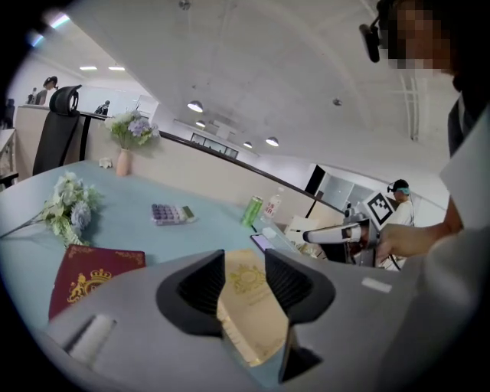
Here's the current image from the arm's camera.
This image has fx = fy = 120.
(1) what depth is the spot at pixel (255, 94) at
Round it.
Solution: 121 inches
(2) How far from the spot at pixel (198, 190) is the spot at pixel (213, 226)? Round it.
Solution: 12 inches
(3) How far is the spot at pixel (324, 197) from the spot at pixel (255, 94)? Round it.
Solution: 195 inches
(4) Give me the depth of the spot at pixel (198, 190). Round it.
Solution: 25 inches
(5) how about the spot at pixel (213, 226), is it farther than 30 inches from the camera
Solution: nope
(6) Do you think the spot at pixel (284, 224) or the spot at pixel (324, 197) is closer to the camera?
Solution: the spot at pixel (284, 224)
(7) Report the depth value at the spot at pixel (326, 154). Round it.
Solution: 125 inches
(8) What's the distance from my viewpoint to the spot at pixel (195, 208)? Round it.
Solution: 19 inches
